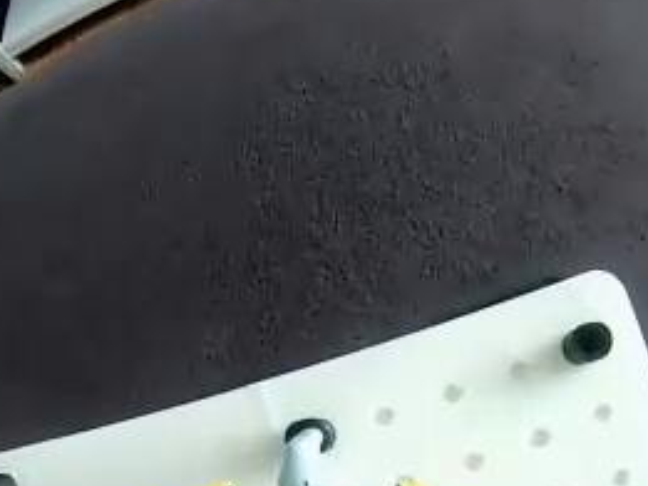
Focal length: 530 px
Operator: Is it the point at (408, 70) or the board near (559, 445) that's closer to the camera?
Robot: the board near (559, 445)
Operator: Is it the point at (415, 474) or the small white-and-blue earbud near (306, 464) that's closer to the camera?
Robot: the small white-and-blue earbud near (306, 464)
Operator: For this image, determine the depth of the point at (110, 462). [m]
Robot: approx. 0.151 meters
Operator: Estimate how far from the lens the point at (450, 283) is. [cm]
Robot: approx. 15.6 centimeters
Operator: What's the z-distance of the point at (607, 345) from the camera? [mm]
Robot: approx. 124 millimeters
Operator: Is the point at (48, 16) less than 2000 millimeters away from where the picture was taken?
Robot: yes
